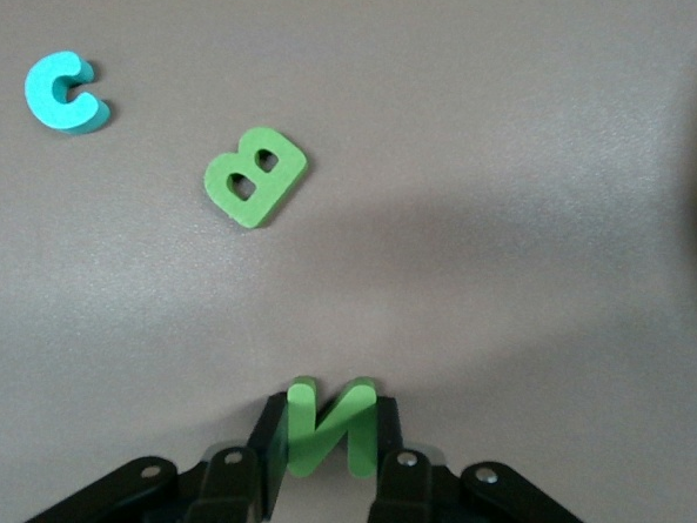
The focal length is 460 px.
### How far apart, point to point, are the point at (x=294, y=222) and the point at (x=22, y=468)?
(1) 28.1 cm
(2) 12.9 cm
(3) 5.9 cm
2

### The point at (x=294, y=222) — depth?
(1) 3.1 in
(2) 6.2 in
2

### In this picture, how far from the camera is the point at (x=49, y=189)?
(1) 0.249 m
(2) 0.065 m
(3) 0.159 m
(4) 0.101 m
3

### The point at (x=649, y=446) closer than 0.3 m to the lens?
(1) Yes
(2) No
1

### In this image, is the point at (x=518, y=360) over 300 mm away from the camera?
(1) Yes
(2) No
2

